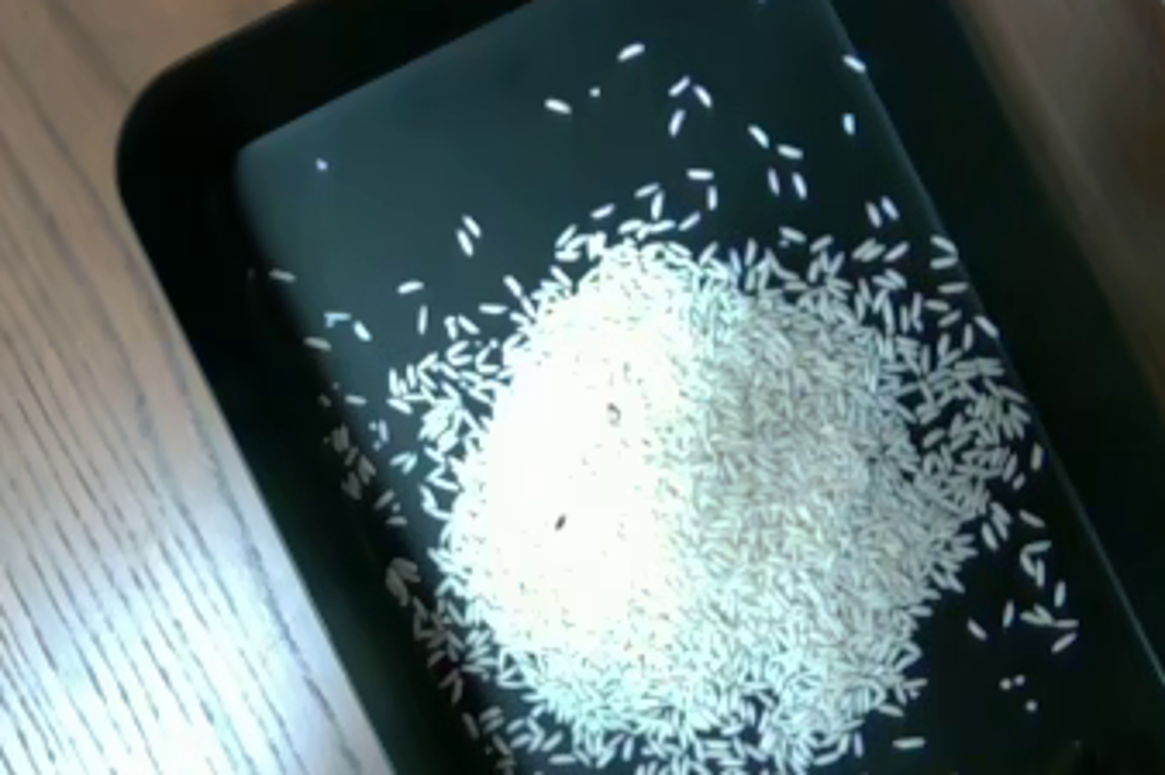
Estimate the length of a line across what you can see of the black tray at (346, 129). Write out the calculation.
Physical span ≈ 19.7 cm
Edge pixels: (347, 663), (1094, 293)
Span in the image = √((1094 - 347)² + (663 - 293)²) = 834 px
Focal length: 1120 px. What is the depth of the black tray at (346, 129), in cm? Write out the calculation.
Distance = focal length · physical span / span in the image = 1120 · 19.7 / 834 = 26.5 cm
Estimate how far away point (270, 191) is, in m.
0.288
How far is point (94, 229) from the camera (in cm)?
29.4
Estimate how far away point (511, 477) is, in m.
0.285
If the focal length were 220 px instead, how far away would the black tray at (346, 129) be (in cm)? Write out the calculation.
Distance = focal length · physical span / span in the image = 220 · 19.7 / 834 = 5.2 cm
